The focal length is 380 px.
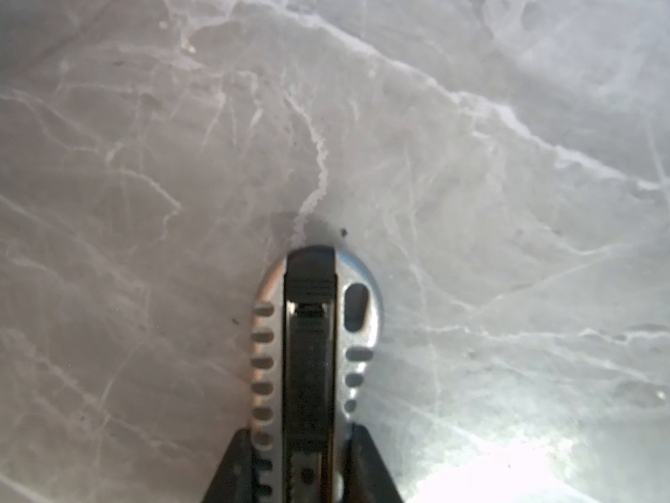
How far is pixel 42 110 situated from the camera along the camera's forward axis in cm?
8.6

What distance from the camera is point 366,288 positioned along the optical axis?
8.7cm

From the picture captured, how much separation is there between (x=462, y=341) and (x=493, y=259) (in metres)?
0.02

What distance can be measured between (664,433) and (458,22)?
10.9 cm

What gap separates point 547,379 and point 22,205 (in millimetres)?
139

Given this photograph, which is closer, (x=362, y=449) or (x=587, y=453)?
(x=362, y=449)

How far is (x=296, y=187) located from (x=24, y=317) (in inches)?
3.01

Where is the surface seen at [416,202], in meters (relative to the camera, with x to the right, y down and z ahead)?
(0.020, -0.012, 0.095)

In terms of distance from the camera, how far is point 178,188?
0.09m

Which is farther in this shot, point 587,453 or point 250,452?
point 587,453

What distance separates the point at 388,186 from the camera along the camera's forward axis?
9.4 centimetres

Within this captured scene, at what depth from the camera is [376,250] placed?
0.314 ft

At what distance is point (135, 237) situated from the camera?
91mm

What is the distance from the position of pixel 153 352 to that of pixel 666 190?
0.13 m

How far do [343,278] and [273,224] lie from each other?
0.075ft

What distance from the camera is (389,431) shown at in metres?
0.10

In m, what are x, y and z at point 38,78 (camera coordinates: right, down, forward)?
(-0.074, -0.040, 0.086)

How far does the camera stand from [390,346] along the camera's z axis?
0.321 feet

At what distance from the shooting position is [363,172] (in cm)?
9.4

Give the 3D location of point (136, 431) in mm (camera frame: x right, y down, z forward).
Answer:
(-52, 43, 95)
